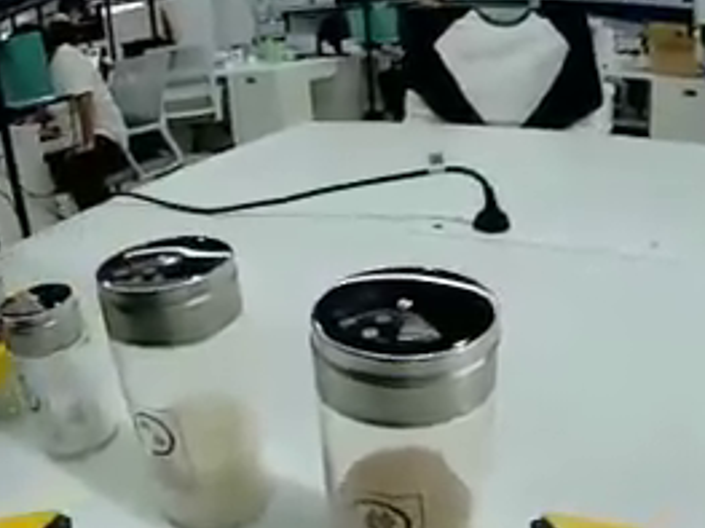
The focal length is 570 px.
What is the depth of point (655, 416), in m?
0.256
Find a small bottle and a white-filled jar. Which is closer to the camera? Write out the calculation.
Small bottle: pixel (164, 290), depth ≈ 18.7 cm
White-filled jar: pixel (403, 339), depth ≈ 14.2 cm
Compare the depths: 14.2 < 18.7
Closer to the camera: white-filled jar
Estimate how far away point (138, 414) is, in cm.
21.0
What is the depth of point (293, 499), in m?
0.245
